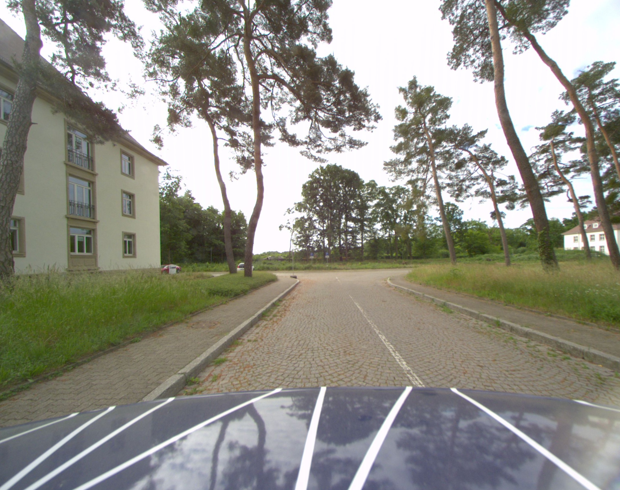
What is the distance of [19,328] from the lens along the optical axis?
400cm

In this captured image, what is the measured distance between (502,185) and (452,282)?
23817 millimetres

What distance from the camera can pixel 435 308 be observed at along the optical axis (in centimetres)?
855

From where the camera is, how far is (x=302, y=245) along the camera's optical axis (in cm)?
6775

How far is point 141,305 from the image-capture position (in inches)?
242

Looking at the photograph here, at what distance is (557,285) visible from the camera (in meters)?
7.33

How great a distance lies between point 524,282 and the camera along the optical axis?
7.35 m

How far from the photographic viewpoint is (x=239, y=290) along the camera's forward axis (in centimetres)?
1142

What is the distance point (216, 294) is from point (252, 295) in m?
2.28

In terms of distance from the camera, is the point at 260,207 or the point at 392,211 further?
the point at 392,211

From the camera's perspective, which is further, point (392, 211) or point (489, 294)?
point (392, 211)

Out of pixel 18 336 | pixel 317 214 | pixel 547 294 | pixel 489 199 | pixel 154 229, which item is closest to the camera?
pixel 18 336

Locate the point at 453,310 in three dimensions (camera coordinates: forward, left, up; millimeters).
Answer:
(7645, -4590, -2084)

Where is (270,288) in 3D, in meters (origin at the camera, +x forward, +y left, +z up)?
(15.09, 2.26, -2.60)

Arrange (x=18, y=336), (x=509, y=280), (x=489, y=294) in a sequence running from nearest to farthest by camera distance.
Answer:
1. (x=18, y=336)
2. (x=509, y=280)
3. (x=489, y=294)

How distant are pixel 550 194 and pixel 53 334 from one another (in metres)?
50.1

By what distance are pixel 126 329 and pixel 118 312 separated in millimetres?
393

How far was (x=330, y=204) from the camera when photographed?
226 feet

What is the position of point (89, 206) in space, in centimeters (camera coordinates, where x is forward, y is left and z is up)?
(1963, 1591, 276)

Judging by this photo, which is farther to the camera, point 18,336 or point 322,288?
point 322,288

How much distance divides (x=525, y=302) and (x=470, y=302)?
1.73 m

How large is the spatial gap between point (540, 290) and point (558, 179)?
131 ft

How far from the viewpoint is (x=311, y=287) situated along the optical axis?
15880 millimetres
